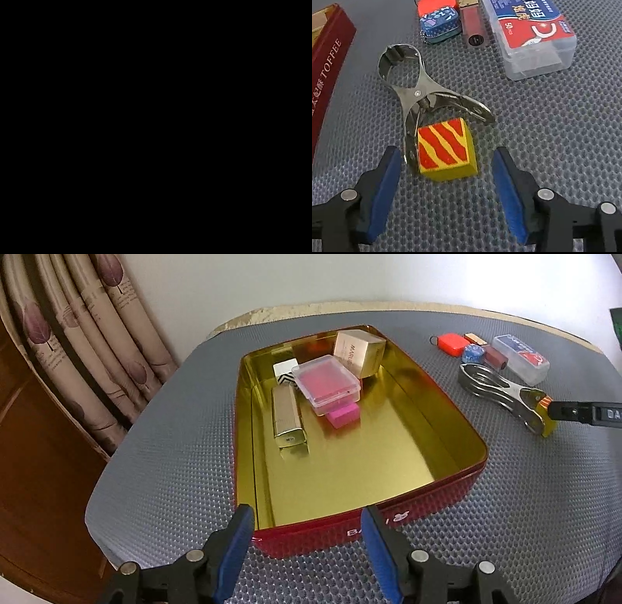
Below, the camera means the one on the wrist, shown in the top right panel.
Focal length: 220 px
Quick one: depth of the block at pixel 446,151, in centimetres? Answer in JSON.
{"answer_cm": 14.0}
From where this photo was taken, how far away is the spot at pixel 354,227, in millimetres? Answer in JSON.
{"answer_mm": 65}
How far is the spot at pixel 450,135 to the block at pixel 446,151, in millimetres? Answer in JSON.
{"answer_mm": 10}
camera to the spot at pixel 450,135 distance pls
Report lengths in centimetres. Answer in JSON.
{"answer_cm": 14.3}
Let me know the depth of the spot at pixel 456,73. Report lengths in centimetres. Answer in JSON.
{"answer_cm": 20.0}
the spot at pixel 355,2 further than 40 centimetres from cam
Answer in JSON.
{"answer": false}
